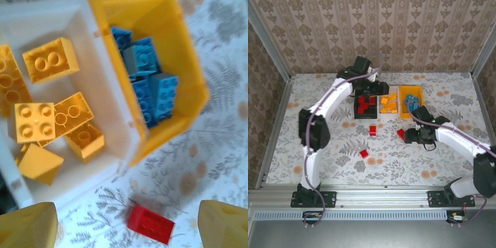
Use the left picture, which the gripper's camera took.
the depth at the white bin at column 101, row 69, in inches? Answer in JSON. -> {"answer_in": 8.2}
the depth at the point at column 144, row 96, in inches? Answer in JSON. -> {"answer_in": 11.9}
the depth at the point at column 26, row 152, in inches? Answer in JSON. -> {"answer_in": 8.8}
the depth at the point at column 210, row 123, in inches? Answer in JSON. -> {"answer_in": 16.2}
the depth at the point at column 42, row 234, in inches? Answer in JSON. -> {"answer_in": 3.1}
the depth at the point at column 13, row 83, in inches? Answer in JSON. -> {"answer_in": 8.5}
